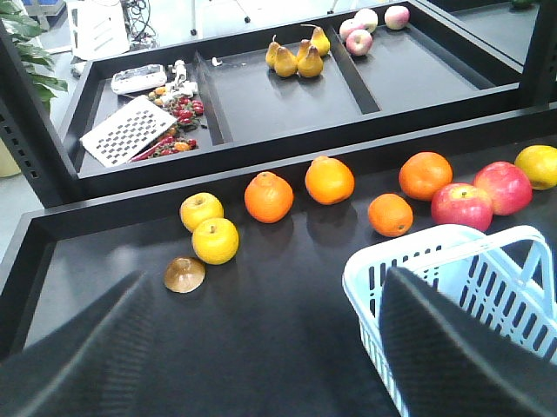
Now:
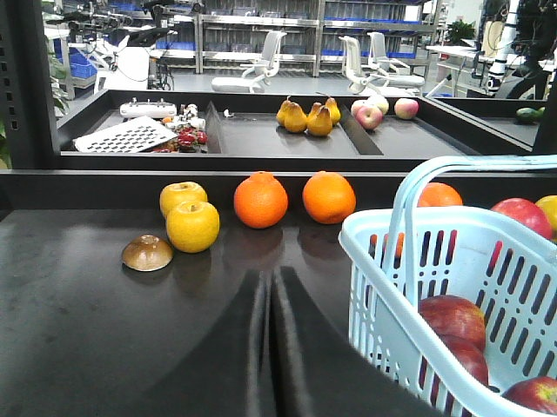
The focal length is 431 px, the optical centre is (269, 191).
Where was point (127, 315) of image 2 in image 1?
[184, 343]
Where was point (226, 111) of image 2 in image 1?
[214, 59]
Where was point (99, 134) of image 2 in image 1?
[102, 127]
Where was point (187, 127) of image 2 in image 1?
[181, 97]
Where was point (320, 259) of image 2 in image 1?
[330, 249]
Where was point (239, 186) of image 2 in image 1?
[247, 190]
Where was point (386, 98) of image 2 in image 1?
[374, 10]
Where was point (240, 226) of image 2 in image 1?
[255, 221]
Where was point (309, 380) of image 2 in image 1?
on the gripper
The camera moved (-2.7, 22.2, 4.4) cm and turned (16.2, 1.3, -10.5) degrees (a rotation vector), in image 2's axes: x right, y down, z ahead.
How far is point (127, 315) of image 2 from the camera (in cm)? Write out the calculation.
Same point in image 1: (184, 343)
Lens distortion: small
With the camera's turn undone = (184, 343) rotated by (-16.2, -1.3, 10.5) degrees = (117, 477)
Parallax in y = 477 - 315 = 162 px
Pixels from centre = 477 - 191 = 286 px
Depth = (focal length × move down - pixels from centre × move ahead) / parallax = (431 × 22.2 - 286 × 4.4) / 162 = (9568.2 - 1258.4) / 162 = 8309.8 / 162 = 51.3 cm
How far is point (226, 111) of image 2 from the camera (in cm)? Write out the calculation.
Same point in image 1: (214, 59)
Lens distortion: small
With the camera's turn undone = (214, 59) rotated by (-16.2, -1.3, 10.5) degrees = (220, 176)
Parallax in y = 176 - 111 = 65 px
Pixels from centre = 176 - 191 = -15 px
Depth = (focal length × move down - pixels from centre × move ahead) / parallax = (431 × 22.2 - (-15) × 4.4) / 65 = (9568.2 - (-66)) / 65 = 9634.2 / 65 = 148.2 cm
